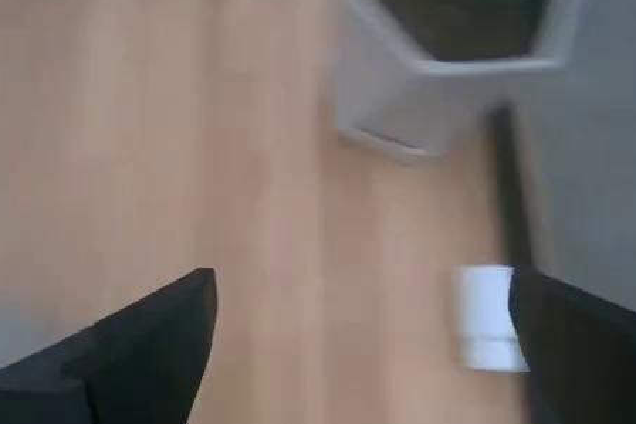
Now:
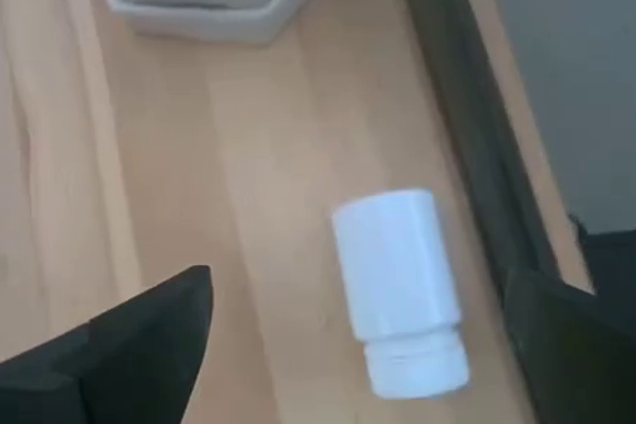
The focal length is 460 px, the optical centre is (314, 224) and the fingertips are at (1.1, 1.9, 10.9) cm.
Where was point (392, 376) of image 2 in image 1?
[477, 356]
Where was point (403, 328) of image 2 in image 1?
[483, 335]
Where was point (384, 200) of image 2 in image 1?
[477, 270]
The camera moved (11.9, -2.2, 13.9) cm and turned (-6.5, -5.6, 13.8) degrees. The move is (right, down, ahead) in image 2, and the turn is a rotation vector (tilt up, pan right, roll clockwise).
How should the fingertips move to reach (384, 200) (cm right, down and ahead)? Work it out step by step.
Match in image 1: (477, 270)
Lens distortion: small
With the camera's turn undone = (477, 270) rotated by (6.5, 5.6, -13.8) degrees = (529, 172)
Shift in x = 529 − 384 = 145 px
Pixels from centre = 529 − 314 = 215 px
Depth = (focal length × move right − pixels from centre × move ahead) / shift = (460 × 11.9 − 215 × 13.9) / 145 = (5474 − 2988.5) / 145 = 2485.5 / 145 = 17.1 cm
Right of the camera = (x − centre x) × depth / focal length = (384 − 314) × 17.1 / 460 = 2.6 cm
Down from the camera = (y − centre y) × depth / focal length = (200 − 224) × 17.1 / 460 = -0.9 cm
Offset = (right, down, depth) − fingertips = (2.6, -0.9, 17.1) − (1.1, 1.9, 10.9) = (1.5, -2.8, 6.2) cm
Is that point where the fingertips would close? no
